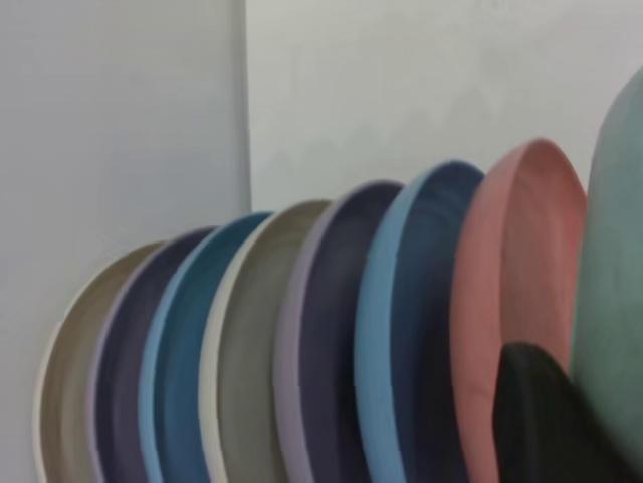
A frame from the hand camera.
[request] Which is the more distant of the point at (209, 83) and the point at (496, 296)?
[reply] the point at (209, 83)
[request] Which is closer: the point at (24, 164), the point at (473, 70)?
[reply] the point at (24, 164)
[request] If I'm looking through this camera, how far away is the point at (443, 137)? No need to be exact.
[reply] roughly 43 cm
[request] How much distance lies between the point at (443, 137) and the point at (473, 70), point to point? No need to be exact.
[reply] roughly 5 cm
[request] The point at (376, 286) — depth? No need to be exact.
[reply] roughly 22 cm
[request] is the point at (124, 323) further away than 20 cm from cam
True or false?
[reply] true
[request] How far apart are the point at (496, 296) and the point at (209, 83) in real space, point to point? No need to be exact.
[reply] roughly 37 cm
